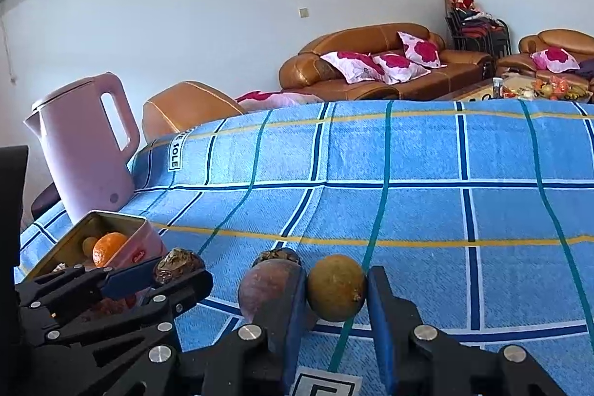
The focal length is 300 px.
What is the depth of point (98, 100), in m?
0.34
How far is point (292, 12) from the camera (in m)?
2.24
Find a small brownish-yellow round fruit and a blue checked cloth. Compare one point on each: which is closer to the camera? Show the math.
Small brownish-yellow round fruit: pixel (336, 278), depth ≈ 11.0 cm
Blue checked cloth: pixel (510, 216), depth ≈ 21.7 cm
Comparison: 11.0 < 21.7
Closer to the camera: small brownish-yellow round fruit
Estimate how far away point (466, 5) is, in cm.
292.2
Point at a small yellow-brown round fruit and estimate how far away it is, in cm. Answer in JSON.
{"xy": [87, 245], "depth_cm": 25.9}
